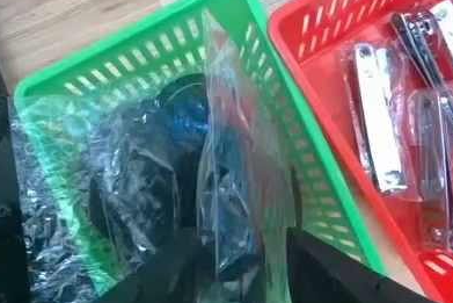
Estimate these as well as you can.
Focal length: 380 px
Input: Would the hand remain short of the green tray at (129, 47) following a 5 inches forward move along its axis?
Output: No
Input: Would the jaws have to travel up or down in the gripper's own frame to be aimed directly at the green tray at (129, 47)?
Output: Up
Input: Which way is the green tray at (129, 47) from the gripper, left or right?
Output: left
